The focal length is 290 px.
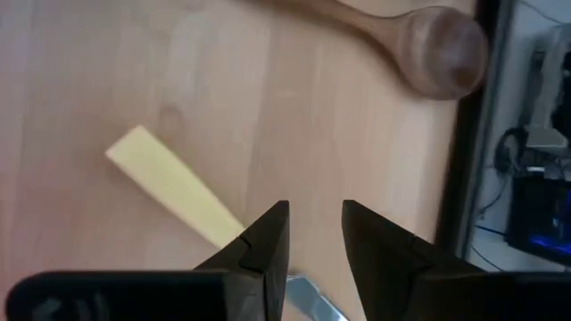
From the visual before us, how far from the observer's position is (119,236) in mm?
136

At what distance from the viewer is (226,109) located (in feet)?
0.502

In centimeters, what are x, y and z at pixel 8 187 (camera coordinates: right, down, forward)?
(-11.3, 1.0, 11.5)

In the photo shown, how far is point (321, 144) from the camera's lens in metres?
0.183

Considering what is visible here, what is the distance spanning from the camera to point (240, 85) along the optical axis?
0.155 meters

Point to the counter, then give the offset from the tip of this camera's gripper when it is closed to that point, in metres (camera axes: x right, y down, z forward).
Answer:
(108, 71), offset (-0.090, -0.058, 0.018)

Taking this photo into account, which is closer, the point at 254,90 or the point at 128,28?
the point at 128,28

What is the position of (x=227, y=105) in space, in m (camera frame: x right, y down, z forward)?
(-0.032, -0.030, 0.153)

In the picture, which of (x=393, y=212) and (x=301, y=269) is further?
(x=393, y=212)

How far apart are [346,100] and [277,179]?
0.227 ft

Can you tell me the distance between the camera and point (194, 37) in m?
0.142

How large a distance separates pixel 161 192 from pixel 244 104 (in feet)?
0.203

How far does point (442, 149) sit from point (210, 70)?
0.620ft

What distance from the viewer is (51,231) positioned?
12.3cm

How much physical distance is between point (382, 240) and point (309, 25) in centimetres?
14.0

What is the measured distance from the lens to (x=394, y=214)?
0.219 metres

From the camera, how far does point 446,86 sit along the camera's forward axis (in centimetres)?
20.1

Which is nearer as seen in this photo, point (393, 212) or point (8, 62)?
point (8, 62)
